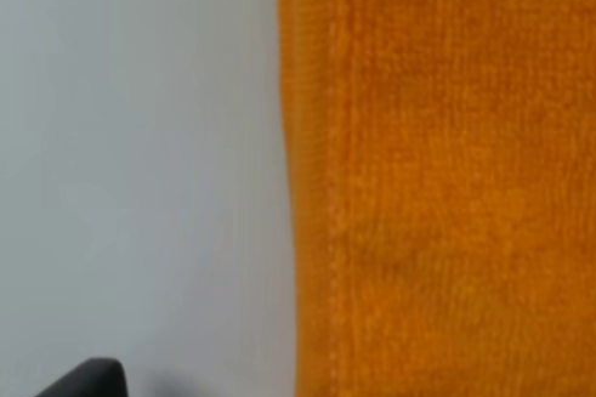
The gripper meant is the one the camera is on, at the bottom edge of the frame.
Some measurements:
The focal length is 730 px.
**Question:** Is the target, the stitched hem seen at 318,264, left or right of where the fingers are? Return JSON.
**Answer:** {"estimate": "left"}

